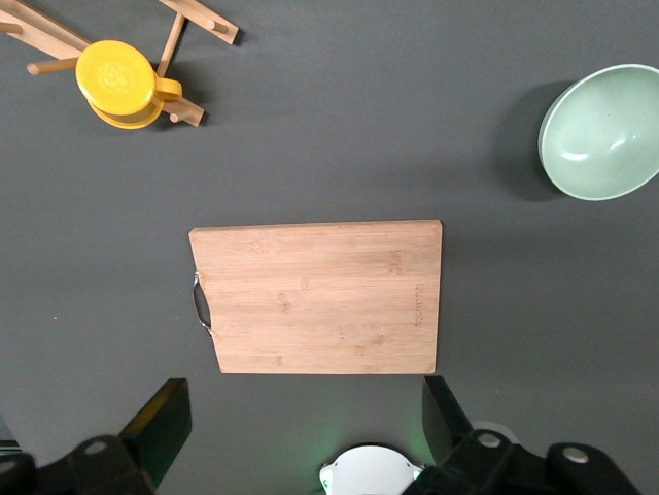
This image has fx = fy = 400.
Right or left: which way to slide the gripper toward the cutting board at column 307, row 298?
To line up with the cutting board at column 307, row 298, the gripper must shift left.

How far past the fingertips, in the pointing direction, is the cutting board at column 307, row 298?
Along where the gripper points, the separation between its tips and the cutting board at column 307, row 298 is 15.3 inches.

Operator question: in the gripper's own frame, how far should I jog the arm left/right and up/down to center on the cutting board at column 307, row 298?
Aligning the claw with the cutting board at column 307, row 298 in the gripper's frame takes 1.0 inches left and 1.5 inches down.

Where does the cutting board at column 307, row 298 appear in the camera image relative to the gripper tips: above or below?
The cutting board at column 307, row 298 appears above the gripper tips in the camera image.

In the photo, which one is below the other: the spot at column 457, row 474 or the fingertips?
The spot at column 457, row 474 appears below the fingertips in the photo.

